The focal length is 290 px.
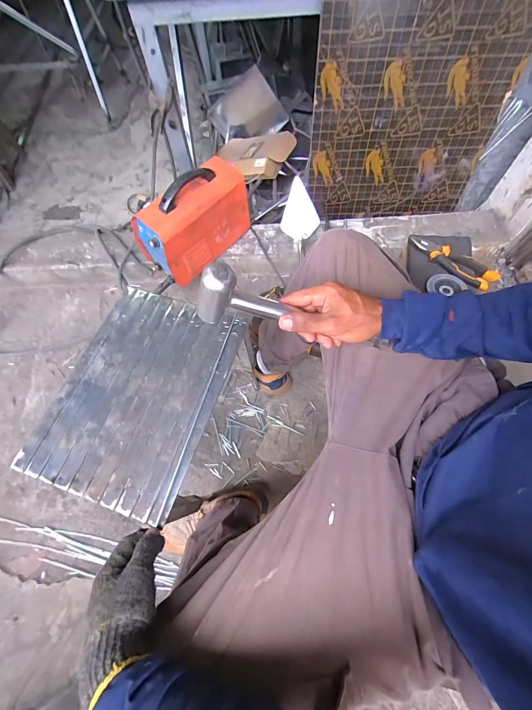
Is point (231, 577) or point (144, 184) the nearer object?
point (231, 577)

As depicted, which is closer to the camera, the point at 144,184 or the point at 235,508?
the point at 235,508

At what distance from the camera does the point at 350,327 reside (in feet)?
1.123

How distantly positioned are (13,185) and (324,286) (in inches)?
88.24

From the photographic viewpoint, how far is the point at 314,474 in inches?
14.96

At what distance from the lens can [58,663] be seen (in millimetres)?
653

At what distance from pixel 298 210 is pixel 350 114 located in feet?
0.948

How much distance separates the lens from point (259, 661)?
274 mm

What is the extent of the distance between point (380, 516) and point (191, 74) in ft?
9.504

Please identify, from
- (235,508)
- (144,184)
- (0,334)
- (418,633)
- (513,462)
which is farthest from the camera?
(144,184)

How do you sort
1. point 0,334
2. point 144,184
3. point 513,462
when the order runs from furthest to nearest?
point 144,184
point 0,334
point 513,462

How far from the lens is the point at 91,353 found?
19.73 inches

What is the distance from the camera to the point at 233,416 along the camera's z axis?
842 mm

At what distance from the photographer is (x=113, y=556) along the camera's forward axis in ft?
1.127

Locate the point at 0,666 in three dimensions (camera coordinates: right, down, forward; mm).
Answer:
(-593, 694, 641)

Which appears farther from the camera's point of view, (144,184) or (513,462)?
(144,184)

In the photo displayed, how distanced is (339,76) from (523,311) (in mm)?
847

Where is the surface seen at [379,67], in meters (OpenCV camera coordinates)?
(0.298, -0.755, 0.753)

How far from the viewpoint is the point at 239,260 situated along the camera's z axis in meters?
0.948

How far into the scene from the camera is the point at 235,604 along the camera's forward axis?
299 millimetres

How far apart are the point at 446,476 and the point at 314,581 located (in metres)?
0.181

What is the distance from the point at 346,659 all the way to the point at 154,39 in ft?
4.075

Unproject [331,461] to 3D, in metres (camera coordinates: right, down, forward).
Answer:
(0.087, 0.141, 0.381)
